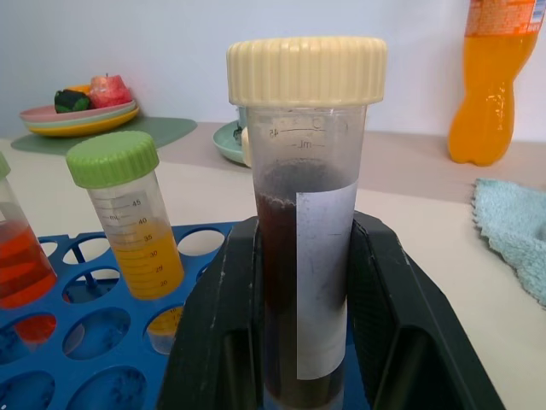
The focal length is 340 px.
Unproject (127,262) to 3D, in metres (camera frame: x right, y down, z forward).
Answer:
(-0.062, 0.026, 0.148)

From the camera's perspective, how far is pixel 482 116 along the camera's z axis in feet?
1.149

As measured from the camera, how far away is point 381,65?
66mm

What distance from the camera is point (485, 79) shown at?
1.095 ft

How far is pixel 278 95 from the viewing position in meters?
0.064

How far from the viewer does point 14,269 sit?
6.07 inches

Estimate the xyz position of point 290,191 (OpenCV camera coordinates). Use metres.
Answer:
(0.005, -0.003, 0.070)

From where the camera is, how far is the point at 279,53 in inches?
2.41

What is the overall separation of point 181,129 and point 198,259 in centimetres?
46.4

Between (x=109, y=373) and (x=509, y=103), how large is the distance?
0.408m

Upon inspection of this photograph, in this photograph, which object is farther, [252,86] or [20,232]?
[20,232]

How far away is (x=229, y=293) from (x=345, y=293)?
0.037 meters

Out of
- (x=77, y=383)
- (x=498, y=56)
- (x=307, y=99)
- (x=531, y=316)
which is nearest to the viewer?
(x=307, y=99)

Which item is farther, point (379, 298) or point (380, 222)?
point (380, 222)

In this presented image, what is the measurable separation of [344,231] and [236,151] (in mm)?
347

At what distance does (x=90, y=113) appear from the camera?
0.567m

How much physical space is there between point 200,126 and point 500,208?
18.75 inches

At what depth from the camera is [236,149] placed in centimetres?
43.5

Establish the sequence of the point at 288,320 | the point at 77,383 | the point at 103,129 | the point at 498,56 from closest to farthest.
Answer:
the point at 288,320 < the point at 77,383 < the point at 498,56 < the point at 103,129

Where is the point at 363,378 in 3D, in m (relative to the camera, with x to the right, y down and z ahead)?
(0.021, 0.038, 0.074)

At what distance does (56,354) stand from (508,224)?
297 millimetres

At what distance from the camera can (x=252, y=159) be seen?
3.01 inches

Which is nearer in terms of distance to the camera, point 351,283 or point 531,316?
point 351,283
